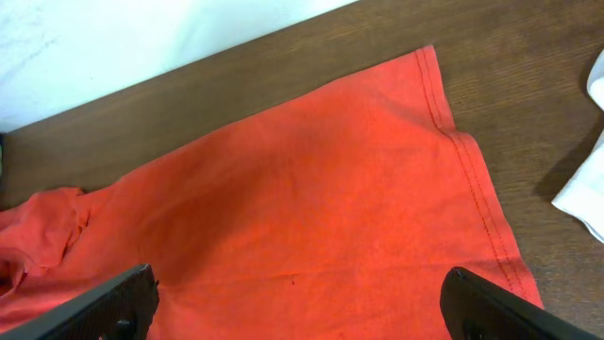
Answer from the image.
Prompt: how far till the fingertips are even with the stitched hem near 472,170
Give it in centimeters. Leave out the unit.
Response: 13.8

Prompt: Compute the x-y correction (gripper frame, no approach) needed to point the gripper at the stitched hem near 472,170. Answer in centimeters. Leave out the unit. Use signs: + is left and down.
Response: (-13.0, 2.6)

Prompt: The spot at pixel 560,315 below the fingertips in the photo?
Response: yes

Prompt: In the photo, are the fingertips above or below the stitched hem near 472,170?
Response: below

